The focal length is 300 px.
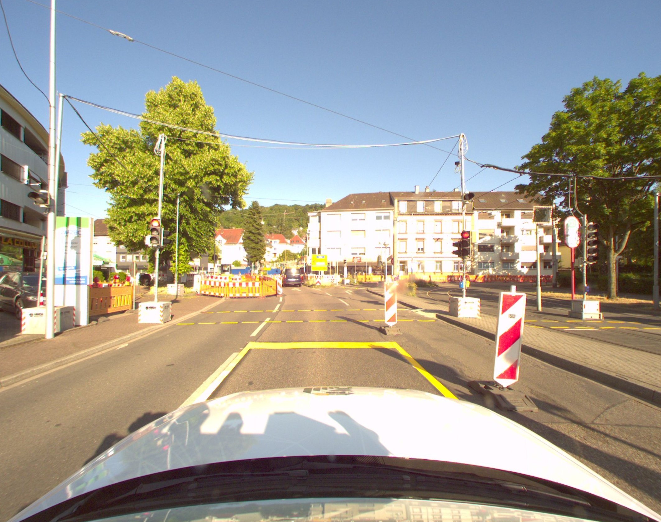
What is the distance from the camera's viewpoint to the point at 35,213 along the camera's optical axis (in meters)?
22.2

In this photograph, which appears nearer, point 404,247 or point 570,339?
point 570,339

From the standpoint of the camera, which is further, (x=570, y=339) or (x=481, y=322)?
(x=481, y=322)

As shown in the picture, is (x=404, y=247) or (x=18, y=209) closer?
(x=18, y=209)

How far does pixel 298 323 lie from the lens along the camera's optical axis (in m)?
8.97

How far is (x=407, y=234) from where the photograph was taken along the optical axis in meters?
51.4

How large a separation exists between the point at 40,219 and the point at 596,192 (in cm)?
3771

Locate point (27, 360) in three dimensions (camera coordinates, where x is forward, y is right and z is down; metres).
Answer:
(5.00, -5.22, 1.70)

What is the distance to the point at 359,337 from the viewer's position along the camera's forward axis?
23.1 feet

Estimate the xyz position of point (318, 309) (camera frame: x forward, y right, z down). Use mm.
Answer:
(12264, -505, 1981)

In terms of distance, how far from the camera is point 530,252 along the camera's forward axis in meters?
50.8

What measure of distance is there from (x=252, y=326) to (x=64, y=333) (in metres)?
4.44

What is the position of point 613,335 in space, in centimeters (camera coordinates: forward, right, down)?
(766, 708, 184)

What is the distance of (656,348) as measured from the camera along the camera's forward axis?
250 inches

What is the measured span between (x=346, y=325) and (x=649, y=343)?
6806 millimetres

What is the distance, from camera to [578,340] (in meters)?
6.49

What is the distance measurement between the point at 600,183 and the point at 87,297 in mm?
22236

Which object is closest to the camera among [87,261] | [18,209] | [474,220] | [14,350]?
[14,350]

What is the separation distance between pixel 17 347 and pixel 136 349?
2301 mm

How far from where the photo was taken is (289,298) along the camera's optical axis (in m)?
18.1

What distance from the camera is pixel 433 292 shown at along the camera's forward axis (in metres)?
23.8

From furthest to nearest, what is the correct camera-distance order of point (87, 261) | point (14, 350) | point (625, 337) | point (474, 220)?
1. point (474, 220)
2. point (87, 261)
3. point (625, 337)
4. point (14, 350)

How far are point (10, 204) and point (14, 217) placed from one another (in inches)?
38.3
